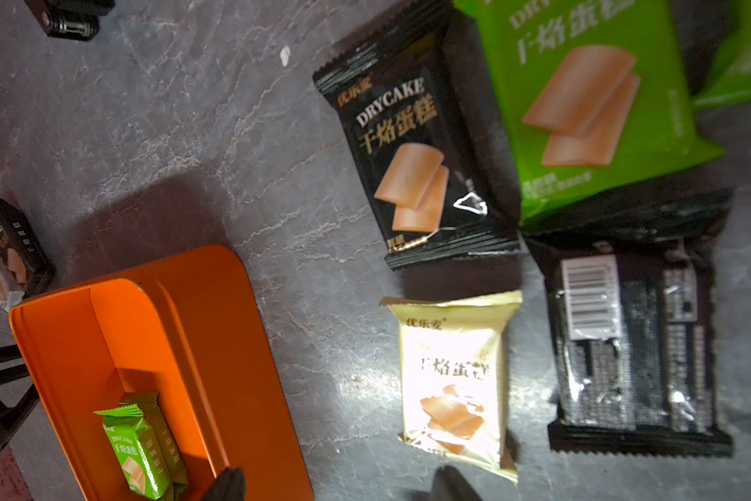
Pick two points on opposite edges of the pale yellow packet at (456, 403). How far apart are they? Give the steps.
Actual span ≈ 6.9 cm
Edges: (451, 301), (459, 459)
Span in pixels = sqrt((459 - 451)^2 + (459 - 301)^2) = 158 px
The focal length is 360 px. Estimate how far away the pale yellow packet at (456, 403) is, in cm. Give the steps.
Distance from the camera = focal length * actual span / span in pixels = 360 * 6.9 / 158 = 15.7 cm
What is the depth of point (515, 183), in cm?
13.6
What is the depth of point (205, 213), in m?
0.219
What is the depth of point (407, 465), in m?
0.199
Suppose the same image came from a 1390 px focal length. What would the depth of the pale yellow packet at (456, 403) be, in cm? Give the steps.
Distance from the camera = focal length * actual span / span in pixels = 1390 * 6.9 / 158 = 60.7 cm
